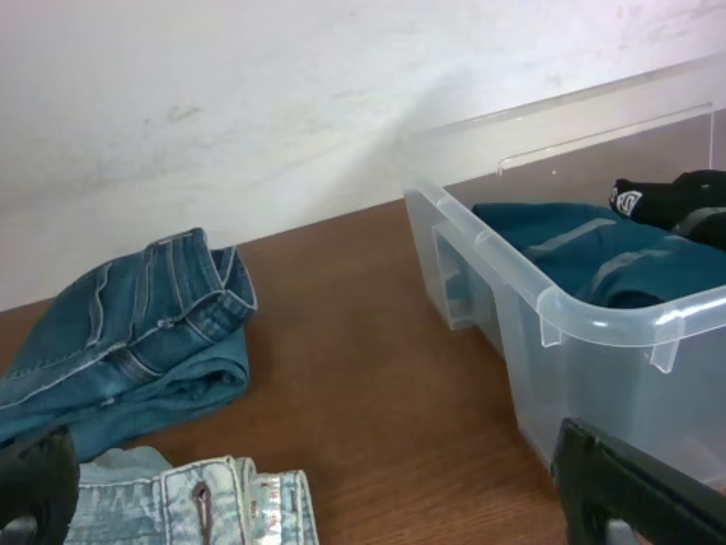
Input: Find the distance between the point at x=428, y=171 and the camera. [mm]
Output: around 400 millimetres
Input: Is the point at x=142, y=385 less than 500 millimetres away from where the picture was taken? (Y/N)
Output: Y
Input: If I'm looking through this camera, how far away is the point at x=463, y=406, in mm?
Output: around 327 millimetres
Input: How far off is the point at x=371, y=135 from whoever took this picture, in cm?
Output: around 60.2 centimetres
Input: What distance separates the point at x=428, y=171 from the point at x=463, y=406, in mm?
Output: around 183 millimetres
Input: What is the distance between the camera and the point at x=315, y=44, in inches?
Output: around 21.2 inches
